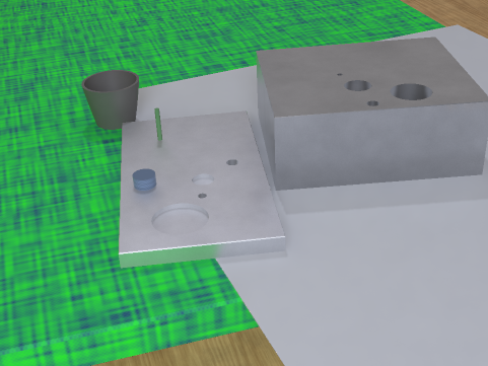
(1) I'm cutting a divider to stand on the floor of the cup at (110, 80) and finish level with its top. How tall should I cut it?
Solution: 3.7 cm
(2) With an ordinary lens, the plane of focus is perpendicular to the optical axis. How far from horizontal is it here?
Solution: 60°
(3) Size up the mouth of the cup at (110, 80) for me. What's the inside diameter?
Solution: 5.1 cm
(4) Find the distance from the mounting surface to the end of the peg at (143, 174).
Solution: 1.0 cm
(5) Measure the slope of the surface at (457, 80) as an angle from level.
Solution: 0°
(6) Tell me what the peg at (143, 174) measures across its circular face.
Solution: 1.9 cm
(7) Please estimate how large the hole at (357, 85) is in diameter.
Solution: 2.3 cm
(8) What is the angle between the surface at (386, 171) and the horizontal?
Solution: 90°
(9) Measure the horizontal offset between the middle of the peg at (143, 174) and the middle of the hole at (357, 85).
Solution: 18.7 cm
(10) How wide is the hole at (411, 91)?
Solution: 3.3 cm
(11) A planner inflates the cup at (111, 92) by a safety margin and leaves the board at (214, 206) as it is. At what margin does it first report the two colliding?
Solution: 1.1 cm
